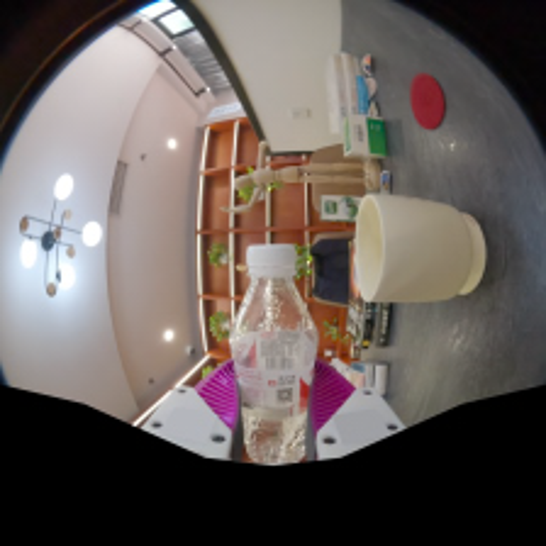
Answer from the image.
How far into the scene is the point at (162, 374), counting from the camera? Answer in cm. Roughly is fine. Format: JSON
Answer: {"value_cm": 198}
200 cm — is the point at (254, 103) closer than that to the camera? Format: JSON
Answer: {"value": true}
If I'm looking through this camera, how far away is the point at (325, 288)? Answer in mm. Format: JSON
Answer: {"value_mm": 1060}
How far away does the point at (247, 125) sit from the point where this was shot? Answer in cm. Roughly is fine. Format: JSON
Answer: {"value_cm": 240}
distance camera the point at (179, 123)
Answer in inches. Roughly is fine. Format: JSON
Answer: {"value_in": 78}
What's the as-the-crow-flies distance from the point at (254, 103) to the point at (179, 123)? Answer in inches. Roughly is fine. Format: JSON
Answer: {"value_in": 78}
